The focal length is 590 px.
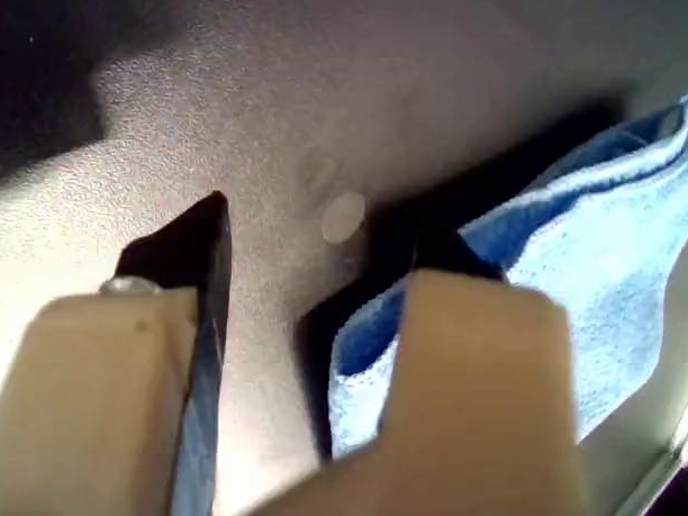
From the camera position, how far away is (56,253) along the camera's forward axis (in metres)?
0.119

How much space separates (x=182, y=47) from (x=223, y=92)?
0.013 m

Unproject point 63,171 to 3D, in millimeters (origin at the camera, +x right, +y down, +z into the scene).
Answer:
(-54, -17, 111)

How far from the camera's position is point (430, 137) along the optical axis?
162mm

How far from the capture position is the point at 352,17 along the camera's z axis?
12.9cm

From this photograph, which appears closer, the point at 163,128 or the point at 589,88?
the point at 163,128

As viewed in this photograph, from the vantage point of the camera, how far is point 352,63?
13.6 centimetres

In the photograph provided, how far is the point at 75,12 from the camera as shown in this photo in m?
0.099

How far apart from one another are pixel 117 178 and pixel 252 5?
0.043 metres

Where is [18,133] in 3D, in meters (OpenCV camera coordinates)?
(-0.058, -0.022, 0.103)

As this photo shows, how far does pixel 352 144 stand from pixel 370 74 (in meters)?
0.017

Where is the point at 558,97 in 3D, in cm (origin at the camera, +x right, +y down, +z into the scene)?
(6.5, -4.9, 18.4)

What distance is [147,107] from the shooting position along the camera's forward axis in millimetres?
114

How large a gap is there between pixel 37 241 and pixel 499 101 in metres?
0.125

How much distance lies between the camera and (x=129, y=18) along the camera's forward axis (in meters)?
0.104

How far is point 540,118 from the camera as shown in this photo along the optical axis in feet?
0.604

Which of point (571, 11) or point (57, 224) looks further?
point (571, 11)

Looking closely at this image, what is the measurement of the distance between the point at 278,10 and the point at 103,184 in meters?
0.049

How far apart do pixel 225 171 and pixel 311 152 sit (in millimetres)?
23

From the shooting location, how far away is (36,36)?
0.097 m
